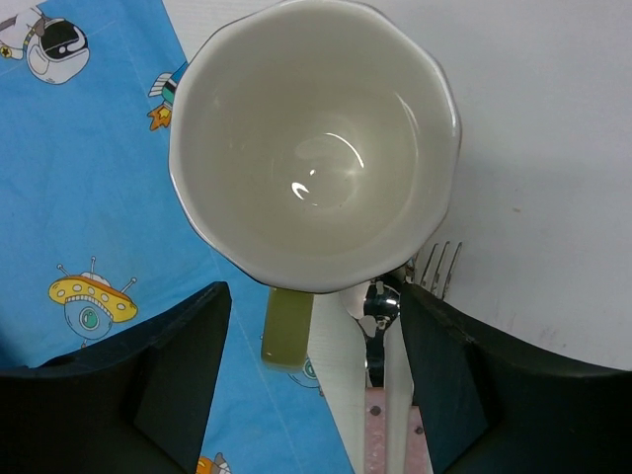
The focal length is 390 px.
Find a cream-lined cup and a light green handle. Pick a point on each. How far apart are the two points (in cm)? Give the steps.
Cream-lined cup: at (267, 187), depth ~ 12.2 cm
Light green handle: at (288, 316), depth ~ 13.0 cm
Difference in the image plane ~ 4.3 cm
Depth difference = 13.0 - 12.2 = 0.8 cm
Straight-line distance = sqrt(difference in the image plane**2 + depth difference**2) = sqrt(4.3**2 + 0.8**2) = 4.4 cm
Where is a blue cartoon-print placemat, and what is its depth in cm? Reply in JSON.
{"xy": [102, 252], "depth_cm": 22.8}
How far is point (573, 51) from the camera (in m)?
0.210
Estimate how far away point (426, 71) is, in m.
0.109
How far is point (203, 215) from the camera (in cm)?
11.3
